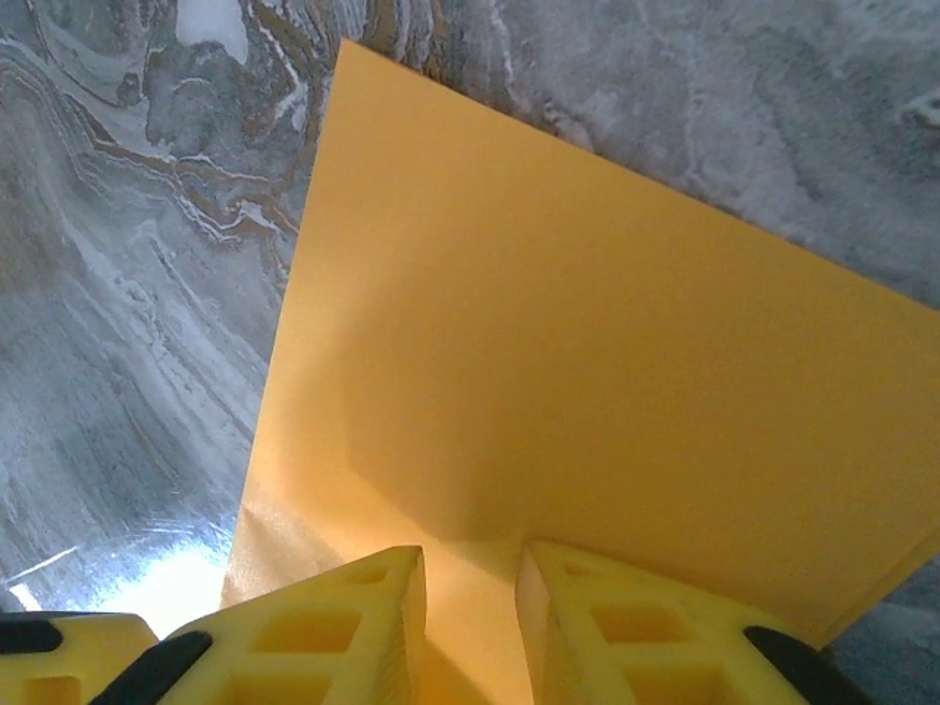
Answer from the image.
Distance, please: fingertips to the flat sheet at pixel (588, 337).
Approximately 1.7 in.
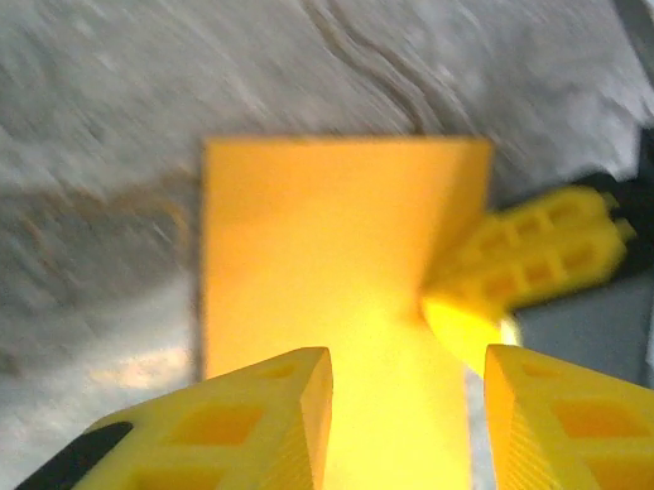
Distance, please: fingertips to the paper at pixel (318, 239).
Approximately 1.9 in.
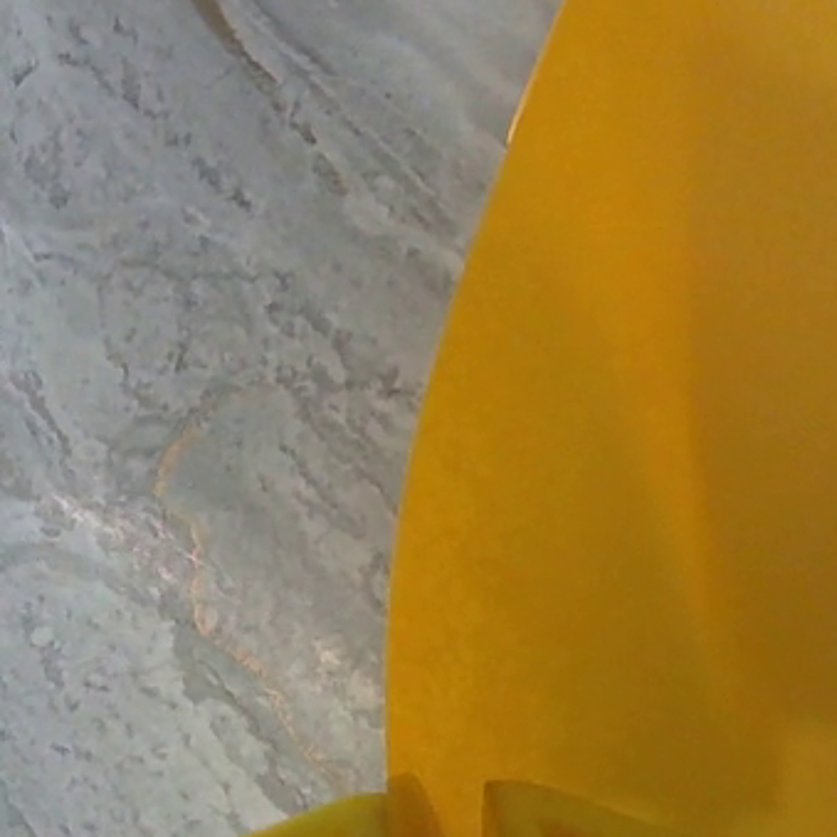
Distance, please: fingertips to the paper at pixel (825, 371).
Approximately 2.5 in.
